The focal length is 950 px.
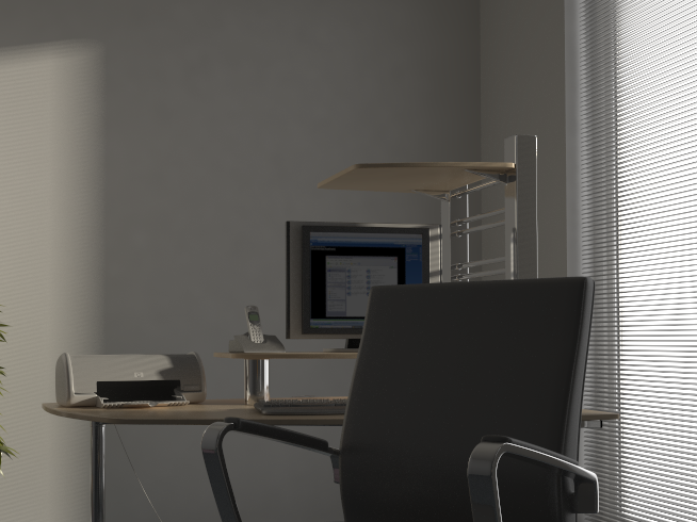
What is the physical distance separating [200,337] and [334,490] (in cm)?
101

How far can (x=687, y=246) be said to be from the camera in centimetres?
379

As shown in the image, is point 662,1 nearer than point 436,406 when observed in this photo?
No

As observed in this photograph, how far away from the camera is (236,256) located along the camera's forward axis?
457cm

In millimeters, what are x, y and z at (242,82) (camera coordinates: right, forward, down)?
(-519, 4649, -869)

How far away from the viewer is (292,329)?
298 cm

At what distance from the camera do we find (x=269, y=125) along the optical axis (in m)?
4.67

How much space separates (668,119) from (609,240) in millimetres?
586

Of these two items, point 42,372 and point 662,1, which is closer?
point 662,1

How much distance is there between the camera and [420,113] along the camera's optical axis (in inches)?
195

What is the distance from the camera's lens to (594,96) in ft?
13.8

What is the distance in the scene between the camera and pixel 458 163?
116 inches

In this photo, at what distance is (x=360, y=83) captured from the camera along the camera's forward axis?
4.86 meters

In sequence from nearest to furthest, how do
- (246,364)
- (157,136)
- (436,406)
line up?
(436,406) → (246,364) → (157,136)

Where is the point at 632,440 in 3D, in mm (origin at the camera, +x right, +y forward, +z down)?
(1209, 4060, 767)

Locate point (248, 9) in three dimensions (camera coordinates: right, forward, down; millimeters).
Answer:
(-491, 4691, -1232)

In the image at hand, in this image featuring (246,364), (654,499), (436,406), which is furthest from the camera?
(654,499)

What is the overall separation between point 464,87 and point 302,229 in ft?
7.60

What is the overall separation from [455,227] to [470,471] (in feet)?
6.91

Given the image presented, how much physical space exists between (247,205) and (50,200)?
93 centimetres

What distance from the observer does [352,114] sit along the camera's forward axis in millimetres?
4827

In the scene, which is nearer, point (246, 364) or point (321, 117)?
point (246, 364)

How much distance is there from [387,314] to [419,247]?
113 centimetres
